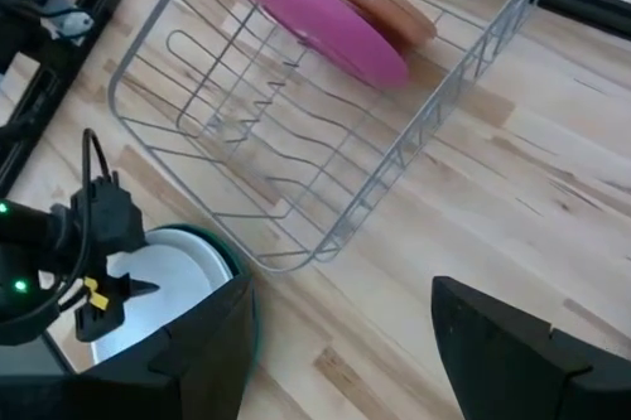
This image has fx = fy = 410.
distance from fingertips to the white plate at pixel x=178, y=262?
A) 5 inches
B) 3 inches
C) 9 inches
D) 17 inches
D

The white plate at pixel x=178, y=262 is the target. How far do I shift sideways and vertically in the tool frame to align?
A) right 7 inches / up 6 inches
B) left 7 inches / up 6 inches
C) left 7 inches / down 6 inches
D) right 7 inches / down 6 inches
C

